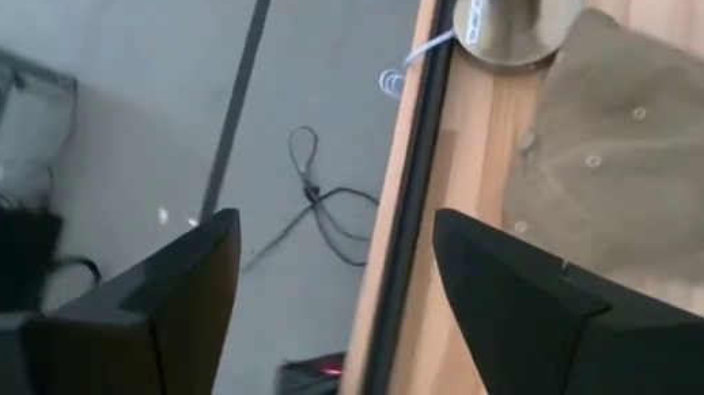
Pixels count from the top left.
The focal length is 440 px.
How far apart sideways are the gripper tips and the tan cap at (619,189), and in what direction, in m?
Answer:
0.183 right
Determine the axial distance between the fingertips and the tan cap at (619,189). In m, please.
Answer:
0.146
